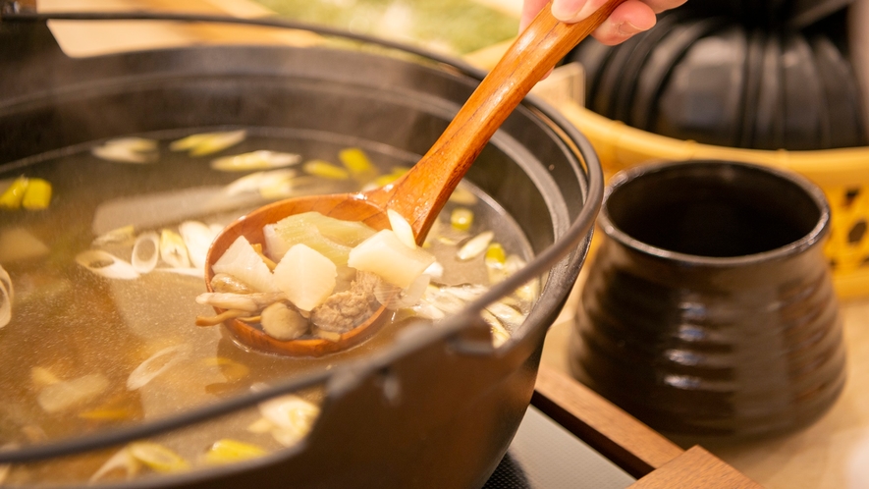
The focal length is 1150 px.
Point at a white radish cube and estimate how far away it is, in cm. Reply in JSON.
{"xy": [390, 258], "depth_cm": 39.7}
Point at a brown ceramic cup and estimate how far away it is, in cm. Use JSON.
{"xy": [711, 300], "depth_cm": 44.6}
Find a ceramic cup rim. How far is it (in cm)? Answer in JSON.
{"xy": [716, 261], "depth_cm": 43.5}
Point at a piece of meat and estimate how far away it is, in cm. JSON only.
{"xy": [348, 305], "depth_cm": 39.7}
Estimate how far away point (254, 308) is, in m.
0.396
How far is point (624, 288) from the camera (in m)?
0.466
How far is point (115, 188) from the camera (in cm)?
50.6
